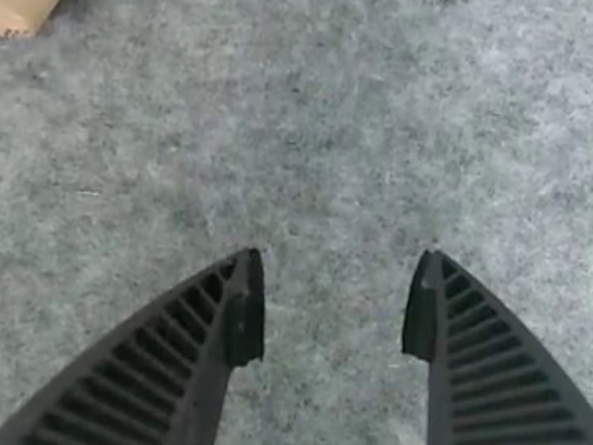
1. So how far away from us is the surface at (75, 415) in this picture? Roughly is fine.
around 0.09 metres
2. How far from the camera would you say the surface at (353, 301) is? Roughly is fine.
around 0.17 metres
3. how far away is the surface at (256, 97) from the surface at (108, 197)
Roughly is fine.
around 0.04 metres
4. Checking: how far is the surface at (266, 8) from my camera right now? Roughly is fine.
around 0.19 metres
